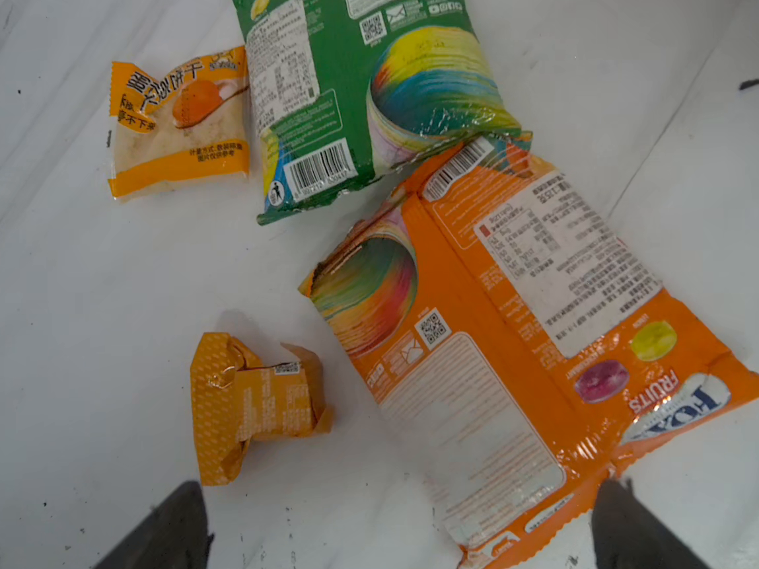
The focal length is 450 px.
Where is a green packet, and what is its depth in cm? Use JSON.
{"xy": [369, 72], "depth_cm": 21.3}
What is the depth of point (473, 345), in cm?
17.3
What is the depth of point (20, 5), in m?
0.349
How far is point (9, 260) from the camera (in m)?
0.305
